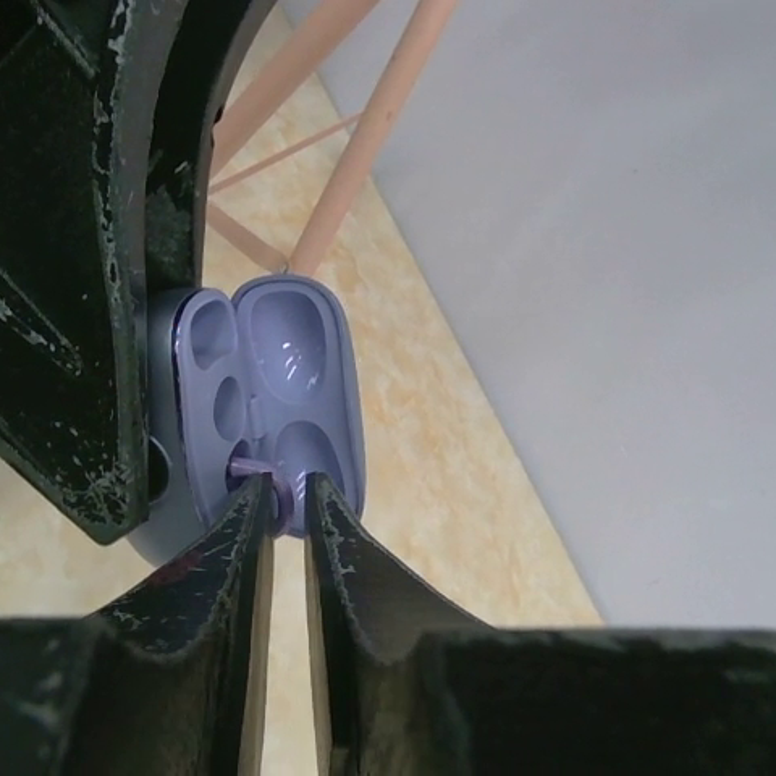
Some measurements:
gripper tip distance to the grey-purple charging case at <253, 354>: 30 mm.
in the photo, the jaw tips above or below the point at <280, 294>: Below.
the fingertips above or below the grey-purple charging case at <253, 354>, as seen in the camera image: Below.
